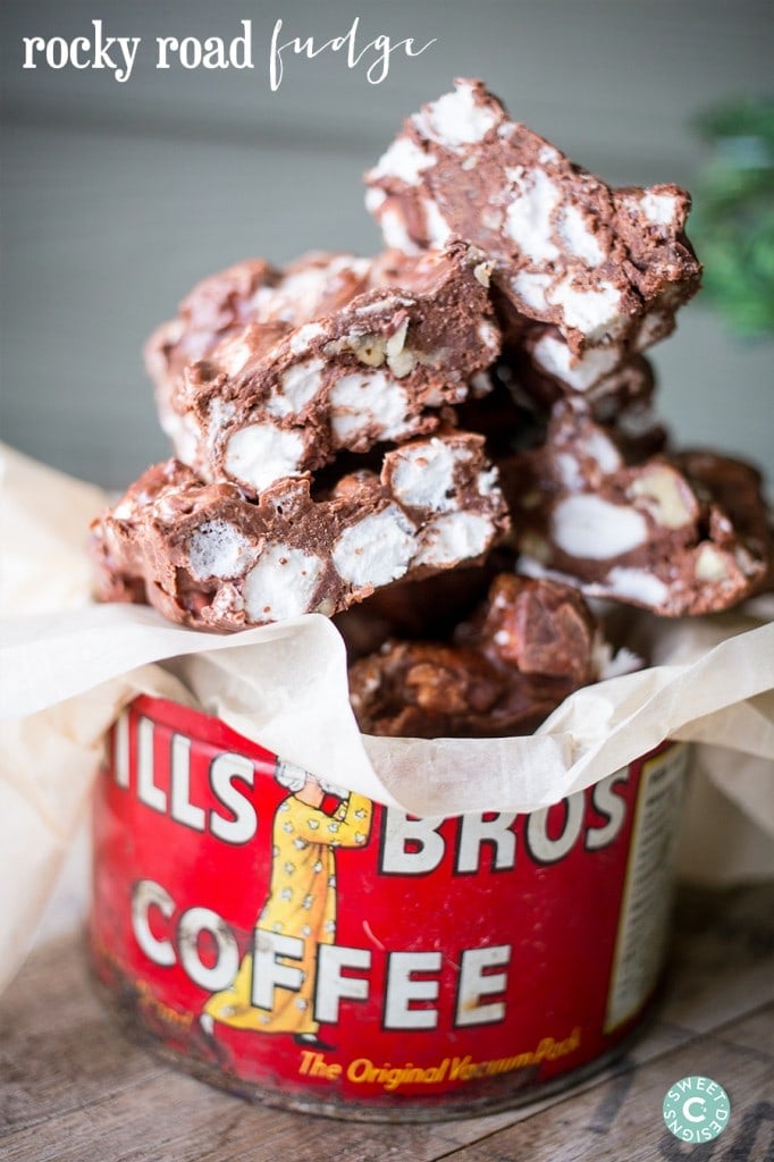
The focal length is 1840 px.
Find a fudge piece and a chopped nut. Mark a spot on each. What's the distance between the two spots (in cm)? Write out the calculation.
Fudge piece: at (295, 535), depth ≈ 38.4 cm
Chopped nut: at (665, 496), depth ≈ 42.1 cm
Offset across the image ≈ 8.3 cm
Depth offset = 42.1 - 38.4 = 3.7 cm
Straight-line distance = √(offset across the image² + depth offset²) = √(8.3² + 3.7²) = 9.1 cm
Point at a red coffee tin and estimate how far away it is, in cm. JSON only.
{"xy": [370, 925], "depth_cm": 40.2}
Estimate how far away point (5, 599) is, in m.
0.467
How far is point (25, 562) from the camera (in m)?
0.468
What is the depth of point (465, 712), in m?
0.408
